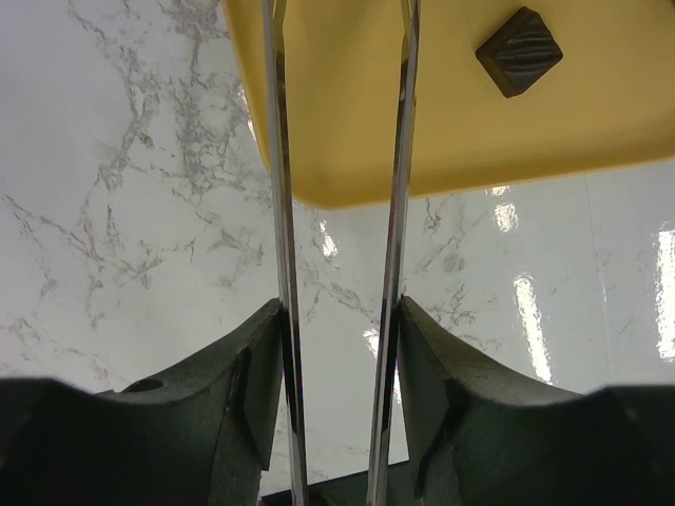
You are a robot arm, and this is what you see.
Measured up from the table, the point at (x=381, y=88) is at 0.0 cm.
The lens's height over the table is 20.6 cm.
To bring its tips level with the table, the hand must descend 8.6 cm.
